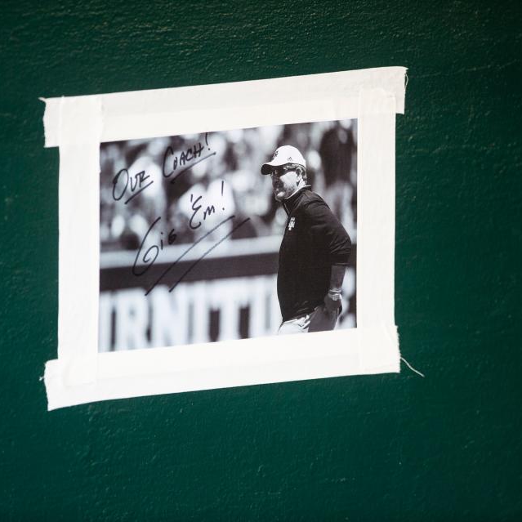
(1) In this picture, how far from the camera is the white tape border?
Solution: About 998 millimeters
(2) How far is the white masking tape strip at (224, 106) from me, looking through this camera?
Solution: About 998 millimeters
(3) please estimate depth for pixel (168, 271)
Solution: About 997 millimeters
